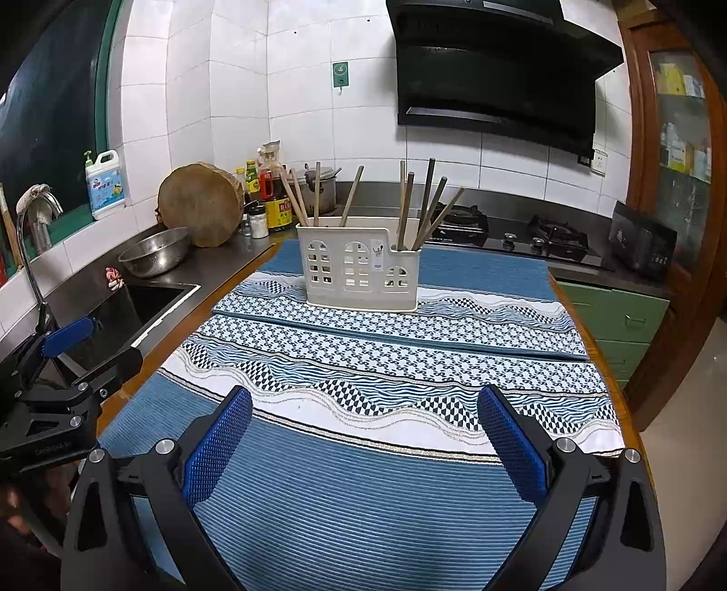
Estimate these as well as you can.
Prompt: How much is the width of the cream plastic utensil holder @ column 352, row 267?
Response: 18.6 cm

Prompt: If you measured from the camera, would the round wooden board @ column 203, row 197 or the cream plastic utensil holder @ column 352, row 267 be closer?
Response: the cream plastic utensil holder

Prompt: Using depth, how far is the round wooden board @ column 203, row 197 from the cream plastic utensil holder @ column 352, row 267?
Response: 67.6 cm

